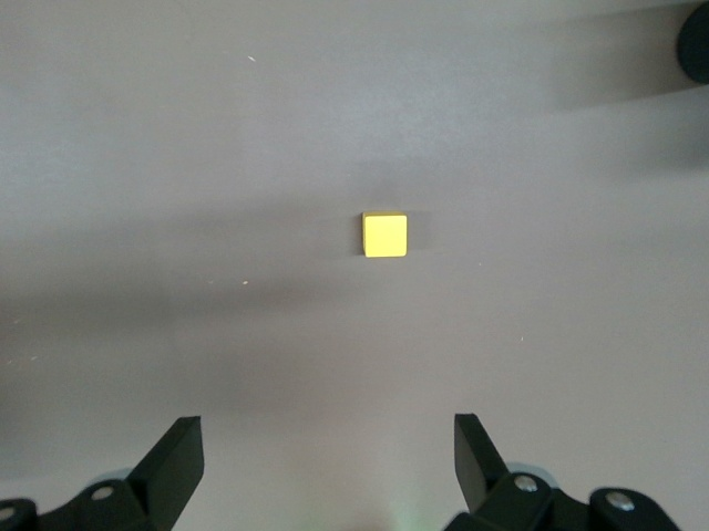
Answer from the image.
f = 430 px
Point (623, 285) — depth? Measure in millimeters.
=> The camera is 592mm from point (623, 285).
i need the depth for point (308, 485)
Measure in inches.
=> I'd estimate 25.7in.
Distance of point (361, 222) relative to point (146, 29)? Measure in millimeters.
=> Looks like 337mm.
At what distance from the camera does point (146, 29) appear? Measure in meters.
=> Roughly 0.489m.
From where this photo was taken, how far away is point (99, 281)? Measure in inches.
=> Roughly 22.1in from the viewpoint.
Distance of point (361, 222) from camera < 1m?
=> yes
